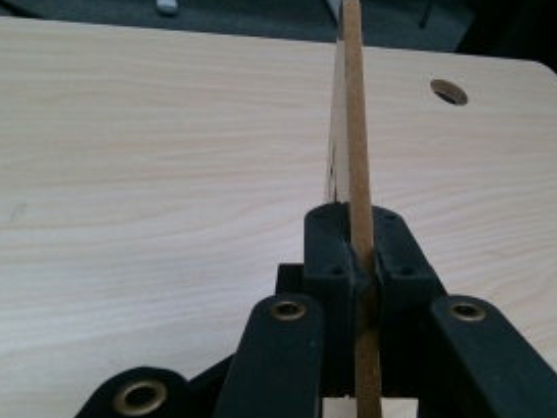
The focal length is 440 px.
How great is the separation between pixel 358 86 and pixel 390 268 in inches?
2.03

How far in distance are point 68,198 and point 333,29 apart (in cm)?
193.1

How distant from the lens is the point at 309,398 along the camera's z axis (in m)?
0.055

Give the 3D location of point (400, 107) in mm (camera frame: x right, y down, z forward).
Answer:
(133, -111, 474)

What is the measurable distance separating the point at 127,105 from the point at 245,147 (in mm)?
101

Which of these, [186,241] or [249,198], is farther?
[249,198]

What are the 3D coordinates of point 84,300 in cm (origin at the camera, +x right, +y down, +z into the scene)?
(-11.0, 5.3, 26.0)

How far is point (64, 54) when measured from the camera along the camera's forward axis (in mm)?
394

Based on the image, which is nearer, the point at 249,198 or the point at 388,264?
the point at 388,264

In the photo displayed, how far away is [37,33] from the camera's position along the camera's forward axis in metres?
0.402

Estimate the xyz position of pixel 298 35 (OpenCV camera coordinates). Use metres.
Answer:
(0.090, -0.736, 1.895)

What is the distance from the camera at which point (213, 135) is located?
37.3 centimetres

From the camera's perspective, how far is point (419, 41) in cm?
207.0

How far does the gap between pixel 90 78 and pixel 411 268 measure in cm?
37.1

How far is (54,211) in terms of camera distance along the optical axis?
29.4cm

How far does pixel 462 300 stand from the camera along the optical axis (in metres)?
0.073

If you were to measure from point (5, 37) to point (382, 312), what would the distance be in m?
0.428

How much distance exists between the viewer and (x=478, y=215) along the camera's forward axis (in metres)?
0.392

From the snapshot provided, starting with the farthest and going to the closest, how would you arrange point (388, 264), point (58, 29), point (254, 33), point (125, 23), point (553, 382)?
1. point (254, 33)
2. point (125, 23)
3. point (58, 29)
4. point (388, 264)
5. point (553, 382)

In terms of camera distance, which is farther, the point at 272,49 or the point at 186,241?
the point at 272,49

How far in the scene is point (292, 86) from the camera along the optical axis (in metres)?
0.447

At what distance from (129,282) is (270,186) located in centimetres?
13.0

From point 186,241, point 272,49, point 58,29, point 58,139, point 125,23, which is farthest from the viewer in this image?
point 125,23
